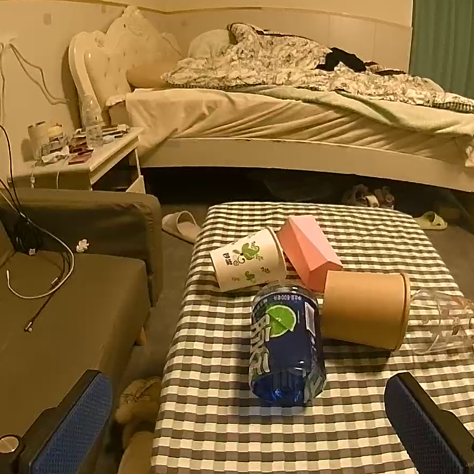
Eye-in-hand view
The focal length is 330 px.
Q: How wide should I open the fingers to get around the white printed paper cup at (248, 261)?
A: Roughly 0.058m.
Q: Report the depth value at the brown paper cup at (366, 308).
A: Roughly 0.310m.
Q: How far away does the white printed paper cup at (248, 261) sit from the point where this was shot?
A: Roughly 0.386m.
